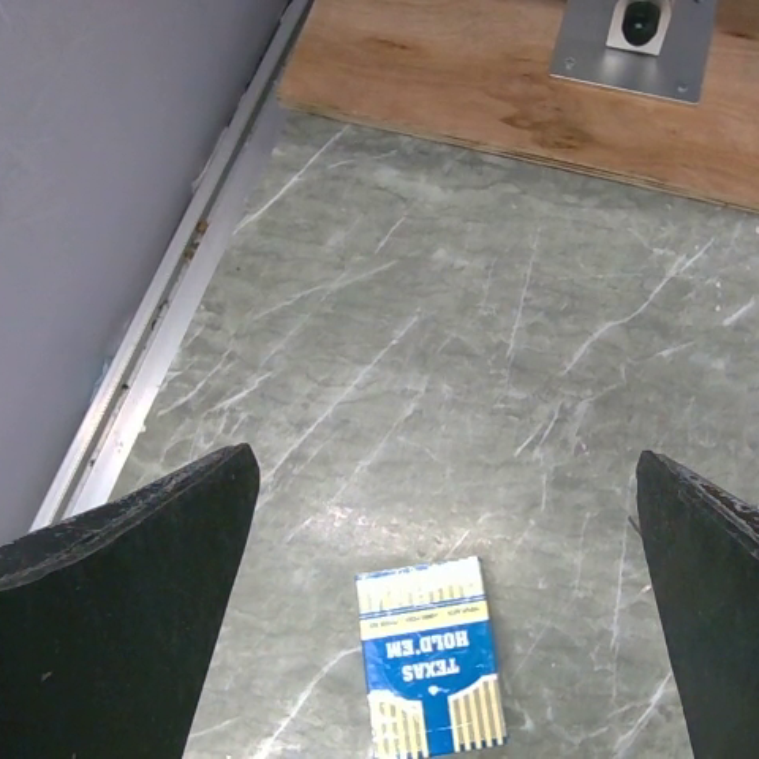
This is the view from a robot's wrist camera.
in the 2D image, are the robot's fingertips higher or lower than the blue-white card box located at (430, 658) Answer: Higher.
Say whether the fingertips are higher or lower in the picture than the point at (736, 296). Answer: Lower.
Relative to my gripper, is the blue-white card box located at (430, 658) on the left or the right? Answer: Left.
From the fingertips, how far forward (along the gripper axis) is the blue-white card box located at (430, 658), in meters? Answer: Approx. 0.027 m.
